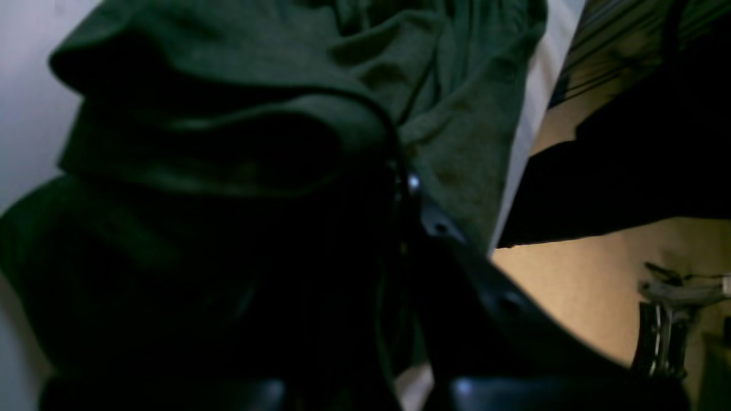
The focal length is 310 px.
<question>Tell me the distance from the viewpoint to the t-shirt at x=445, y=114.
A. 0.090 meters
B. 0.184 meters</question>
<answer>B</answer>
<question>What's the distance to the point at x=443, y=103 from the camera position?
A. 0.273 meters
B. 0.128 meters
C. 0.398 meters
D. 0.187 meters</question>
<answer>D</answer>
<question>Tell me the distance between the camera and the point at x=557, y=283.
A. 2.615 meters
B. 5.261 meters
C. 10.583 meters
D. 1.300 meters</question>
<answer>D</answer>
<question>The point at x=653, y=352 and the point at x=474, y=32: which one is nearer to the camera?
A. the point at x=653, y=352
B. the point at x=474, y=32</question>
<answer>B</answer>
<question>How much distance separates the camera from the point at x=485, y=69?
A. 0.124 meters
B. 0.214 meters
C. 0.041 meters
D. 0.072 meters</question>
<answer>B</answer>
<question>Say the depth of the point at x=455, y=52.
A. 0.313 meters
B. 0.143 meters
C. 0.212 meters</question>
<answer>C</answer>
